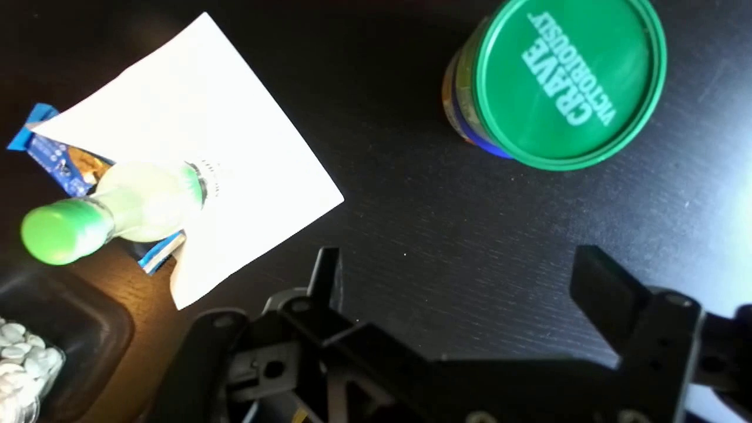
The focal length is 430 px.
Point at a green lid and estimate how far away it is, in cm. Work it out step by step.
Position in the image: (66, 228)
Endpoints: (57, 202), (76, 258)
Size in the image = √((76 - 57)² + (258 - 202)²) = 59 px
True size ≈ 2.5 cm
Depth = focal length · true size / size in the image = 430 · 2.5 / 59 = 18.2 cm
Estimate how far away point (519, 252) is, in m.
0.349
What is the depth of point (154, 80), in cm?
31.5
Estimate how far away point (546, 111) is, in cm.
20.3
